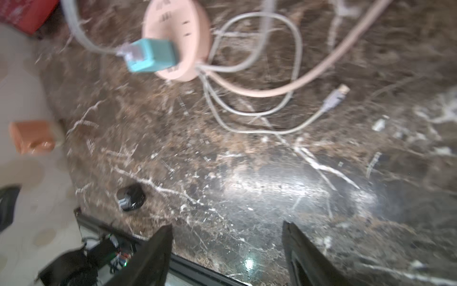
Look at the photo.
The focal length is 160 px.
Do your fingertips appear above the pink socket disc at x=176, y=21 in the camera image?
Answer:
no
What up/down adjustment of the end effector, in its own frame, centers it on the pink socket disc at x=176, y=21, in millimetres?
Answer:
up 125mm
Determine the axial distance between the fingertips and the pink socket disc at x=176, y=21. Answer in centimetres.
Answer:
approximately 18.1cm
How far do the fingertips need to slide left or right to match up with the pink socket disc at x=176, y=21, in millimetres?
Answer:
left 67mm
